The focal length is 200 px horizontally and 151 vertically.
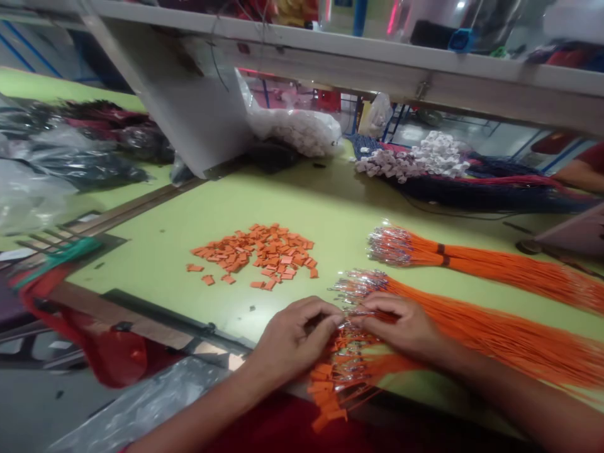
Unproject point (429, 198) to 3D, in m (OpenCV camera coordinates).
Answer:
(0.361, -0.108, 0.504)

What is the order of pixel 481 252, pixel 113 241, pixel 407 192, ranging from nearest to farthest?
pixel 481 252, pixel 113 241, pixel 407 192

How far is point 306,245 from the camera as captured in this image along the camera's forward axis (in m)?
0.404

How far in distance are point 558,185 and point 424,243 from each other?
0.640 metres

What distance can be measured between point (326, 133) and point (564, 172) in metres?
0.959

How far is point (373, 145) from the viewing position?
71.6 cm

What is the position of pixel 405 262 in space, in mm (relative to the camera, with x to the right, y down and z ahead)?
(191, 90, 338)

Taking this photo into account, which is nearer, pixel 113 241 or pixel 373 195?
pixel 113 241

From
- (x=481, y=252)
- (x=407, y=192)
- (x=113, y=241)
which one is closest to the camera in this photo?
(x=481, y=252)

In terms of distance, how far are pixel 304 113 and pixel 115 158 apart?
1.652ft

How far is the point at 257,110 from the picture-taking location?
64.4 centimetres

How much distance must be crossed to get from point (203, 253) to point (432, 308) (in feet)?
1.371

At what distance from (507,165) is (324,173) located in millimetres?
626

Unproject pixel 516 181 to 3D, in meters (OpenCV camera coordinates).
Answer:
(0.685, -0.194, 0.508)

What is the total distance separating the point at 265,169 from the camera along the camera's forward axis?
2.132 ft

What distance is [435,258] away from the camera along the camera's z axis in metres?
0.336

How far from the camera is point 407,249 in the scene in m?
0.344

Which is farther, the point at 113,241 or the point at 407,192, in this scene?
the point at 407,192

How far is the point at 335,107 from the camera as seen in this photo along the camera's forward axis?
3.465 m

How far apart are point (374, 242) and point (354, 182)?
12.42 inches

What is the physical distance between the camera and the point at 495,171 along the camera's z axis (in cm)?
59.6

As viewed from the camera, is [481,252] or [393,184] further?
[393,184]

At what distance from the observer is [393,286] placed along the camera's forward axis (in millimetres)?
313
